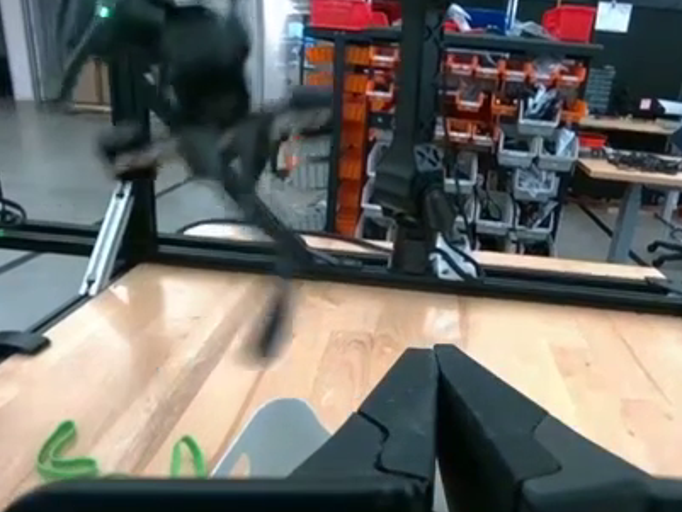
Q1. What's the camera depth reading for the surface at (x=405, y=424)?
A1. Roughly 6.9 centimetres.

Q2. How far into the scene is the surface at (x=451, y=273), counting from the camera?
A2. It's 68.9 centimetres away.

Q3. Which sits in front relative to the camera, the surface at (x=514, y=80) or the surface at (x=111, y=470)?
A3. The surface at (x=111, y=470).

